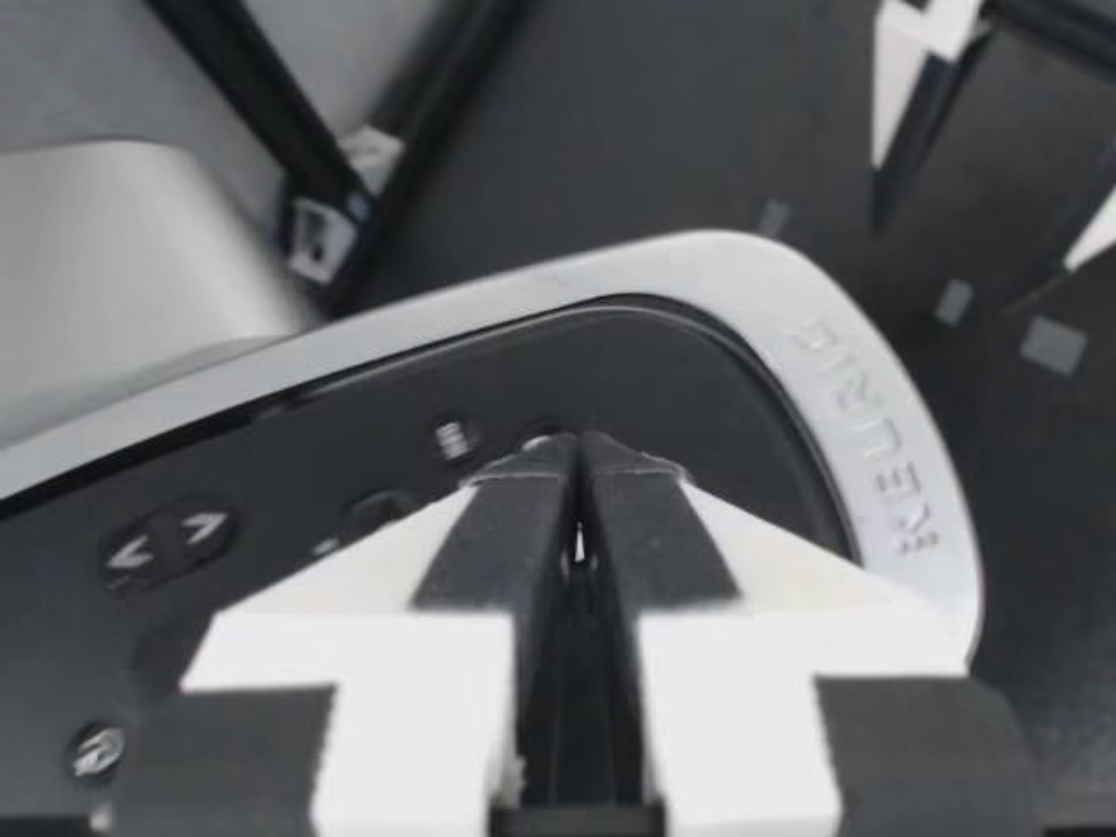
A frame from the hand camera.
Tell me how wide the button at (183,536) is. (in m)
Around 0.010 metres.
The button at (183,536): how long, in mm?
Around 21 millimetres.
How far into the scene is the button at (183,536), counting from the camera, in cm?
Around 17.1 centimetres.
